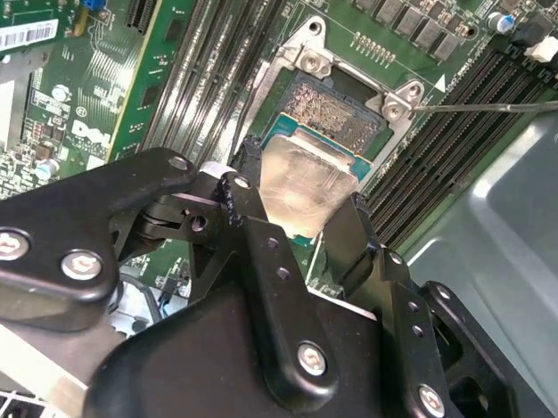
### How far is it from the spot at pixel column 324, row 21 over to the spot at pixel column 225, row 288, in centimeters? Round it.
Around 13 centimeters.

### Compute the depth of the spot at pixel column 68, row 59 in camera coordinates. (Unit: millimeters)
Around 160 millimeters.

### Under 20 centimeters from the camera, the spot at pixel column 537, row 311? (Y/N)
Y.

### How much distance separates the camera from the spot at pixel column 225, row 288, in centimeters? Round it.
Around 8 centimeters.

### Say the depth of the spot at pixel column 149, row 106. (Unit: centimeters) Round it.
Around 16 centimeters.

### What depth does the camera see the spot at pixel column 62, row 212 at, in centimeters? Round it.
Around 7 centimeters.

